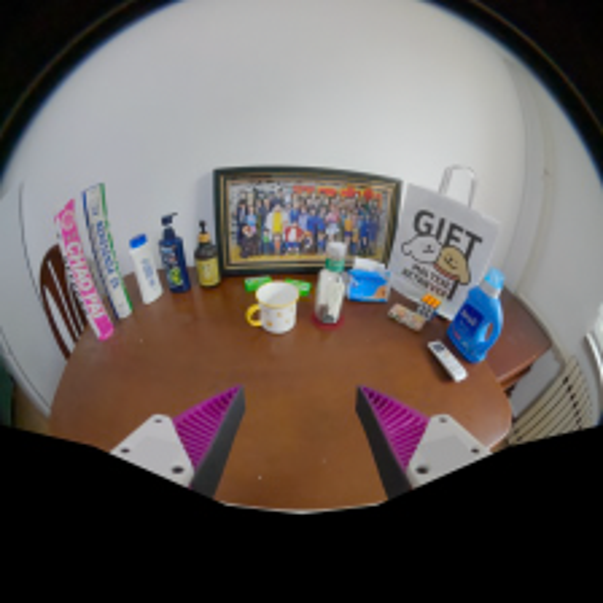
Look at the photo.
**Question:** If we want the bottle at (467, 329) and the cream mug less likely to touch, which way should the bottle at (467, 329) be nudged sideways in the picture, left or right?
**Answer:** right

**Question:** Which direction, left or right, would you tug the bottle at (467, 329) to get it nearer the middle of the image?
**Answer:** left

